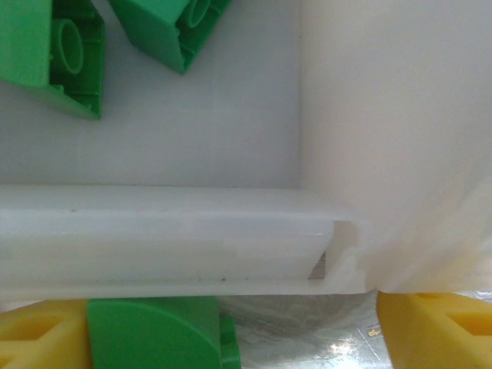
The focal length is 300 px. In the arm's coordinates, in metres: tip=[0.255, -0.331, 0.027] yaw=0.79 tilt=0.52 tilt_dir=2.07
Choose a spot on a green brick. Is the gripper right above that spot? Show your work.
Green brick: pixel (154, 330)
Where the gripper would land: (249, 289)
Gap right in the picture ≈ -0.025 m
Gap up in the picture ≈ 0.003 m
Picture right, in the arm's axes = (cos(yaw), sin(yaw)) = (cos(0.79), sin(0.79)) = (0.704, 0.710)
Picture up, in the arm's axes = (-sin(yaw), cos(yaw)) = (-0.710, 0.704)
Move = gap right × picture right + gap up × picture up = -0.025 × (0.704, 0.710) + 0.003 × (-0.710, 0.704) = (-0.020, -0.016) m
Goal = tip + move = (0.255, -0.331) + (-0.020, -0.016) = (0.235, -0.347) m
Length of the move = √((-0.020)² + (-0.016)²) = 0.026 m
Lined up (within 0.02 m)? 0.026 ≥ 0.02, so no
